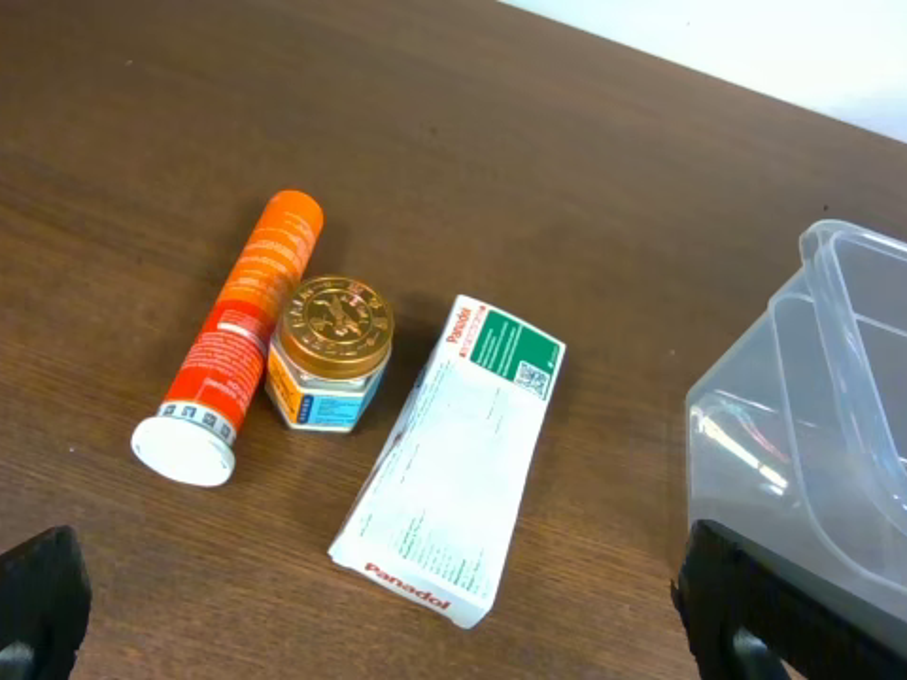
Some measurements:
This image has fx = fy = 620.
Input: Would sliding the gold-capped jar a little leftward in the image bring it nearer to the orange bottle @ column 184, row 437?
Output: yes
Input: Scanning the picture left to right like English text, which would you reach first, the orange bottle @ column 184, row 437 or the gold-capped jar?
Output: the orange bottle
